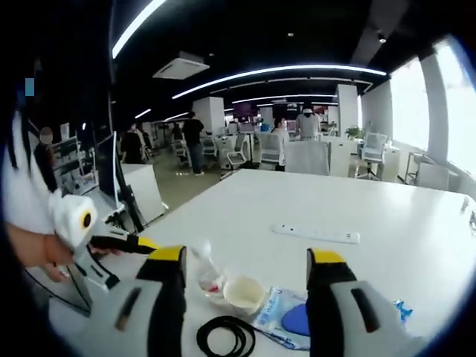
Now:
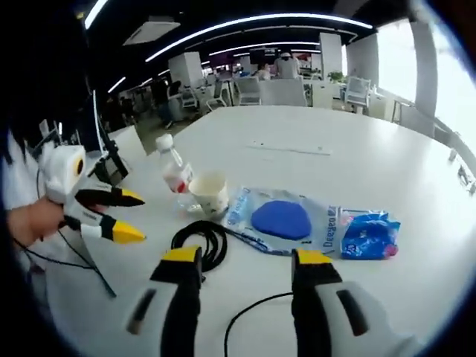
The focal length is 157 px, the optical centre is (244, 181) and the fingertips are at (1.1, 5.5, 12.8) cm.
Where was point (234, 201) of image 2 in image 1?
[266, 304]
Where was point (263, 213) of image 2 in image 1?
[293, 315]
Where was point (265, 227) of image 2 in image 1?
[294, 328]
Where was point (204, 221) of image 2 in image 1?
[232, 317]
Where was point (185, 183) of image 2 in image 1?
[218, 287]
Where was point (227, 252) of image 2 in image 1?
[254, 349]
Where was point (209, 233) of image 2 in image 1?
[237, 330]
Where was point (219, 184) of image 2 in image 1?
[256, 296]
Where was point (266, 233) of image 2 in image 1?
[294, 333]
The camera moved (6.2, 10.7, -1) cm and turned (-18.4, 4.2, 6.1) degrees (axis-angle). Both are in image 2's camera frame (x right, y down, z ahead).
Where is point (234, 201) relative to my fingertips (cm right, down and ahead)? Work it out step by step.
Match in image 1: (266, 304)
Lens distortion: too large to triangulate
Estimated depth ≈ 30.6 cm
Right of the camera = (x − centre x) × depth ÷ focal length = (234 − 244) × 30.6 ÷ 157 = -1.9 cm
Down from the camera = (y − centre y) × depth ÷ focal length = (201 − 181) × 30.6 ÷ 157 = 3.9 cm
Offset = (right, down, depth) − fingertips = (-1.9, 3.9, 30.6) − (1.1, 5.5, 12.8) = (-3.0, -1.6, 17.8) cm
Between the fingers? no
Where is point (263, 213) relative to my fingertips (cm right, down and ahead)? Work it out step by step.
Match in image 1: (293, 315)
Lens distortion: too large to triangulate
Estimated depth ≈ 28.9 cm
Right of the camera ≈ 3.5 cm
Down from the camera ≈ 6.2 cm
Offset = (right, down, depth) − fingertips = (3.5, 6.2, 28.9) − (1.1, 5.5, 12.8) = (2.4, 0.7, 16.1) cm
Between the fingers? no
